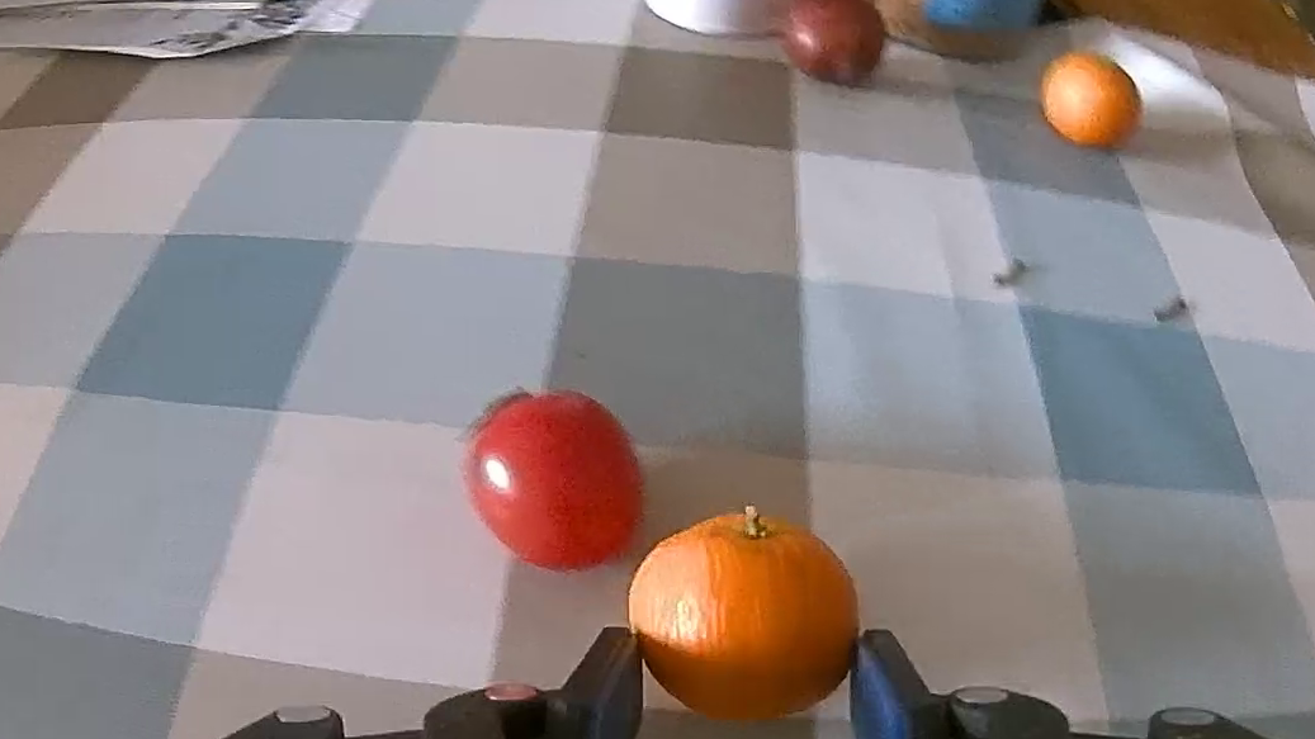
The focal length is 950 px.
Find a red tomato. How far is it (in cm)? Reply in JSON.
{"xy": [553, 477], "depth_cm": 18.0}
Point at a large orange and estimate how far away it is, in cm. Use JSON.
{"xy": [743, 609], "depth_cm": 13.4}
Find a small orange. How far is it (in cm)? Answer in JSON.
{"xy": [1088, 93], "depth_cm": 32.7}
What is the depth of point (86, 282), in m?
0.230
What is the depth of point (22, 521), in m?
0.178
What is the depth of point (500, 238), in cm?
26.1
